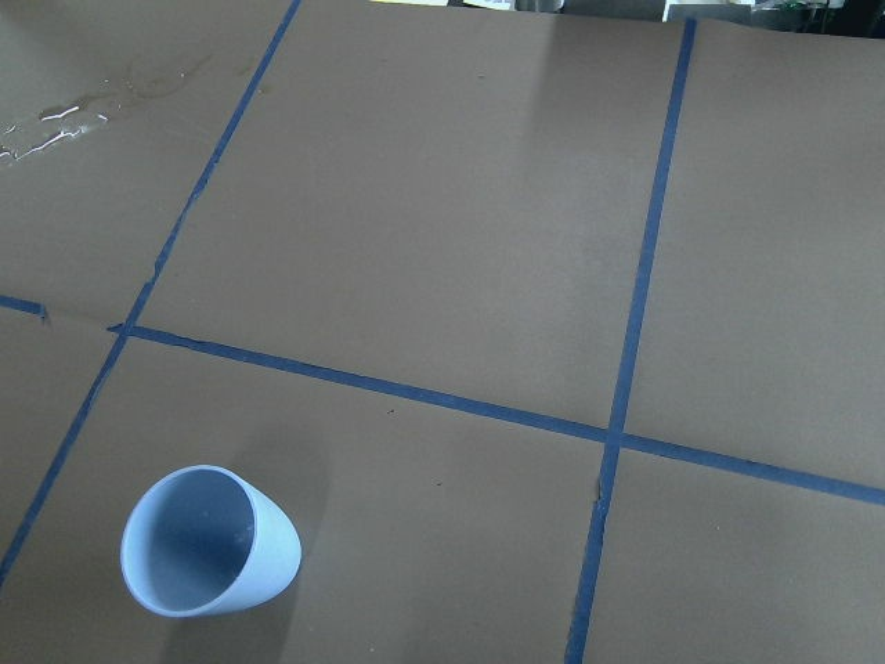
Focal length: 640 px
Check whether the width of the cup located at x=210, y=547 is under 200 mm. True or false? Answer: True.
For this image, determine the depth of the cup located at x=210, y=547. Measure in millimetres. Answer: 431
